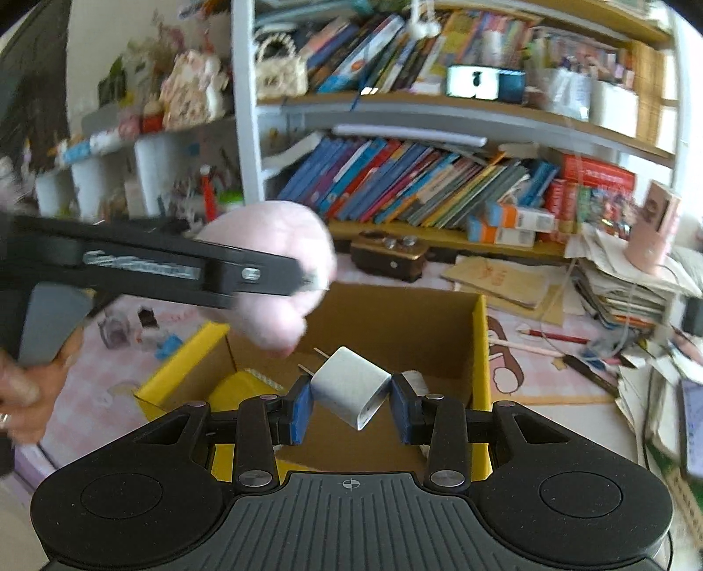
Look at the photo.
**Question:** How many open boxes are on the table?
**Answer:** Just one

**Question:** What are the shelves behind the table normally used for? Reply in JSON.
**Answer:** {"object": "shelves", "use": "storing books and other items"}

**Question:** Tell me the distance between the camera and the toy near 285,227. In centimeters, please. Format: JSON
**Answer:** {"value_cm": 15.9}

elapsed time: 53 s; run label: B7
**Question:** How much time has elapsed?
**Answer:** 53 s

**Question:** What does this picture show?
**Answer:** A black gripper holds a small white object near an open yellow-edged box on a cluttered table, while another arm holds a pink plush toy and shelves of books stand behind.

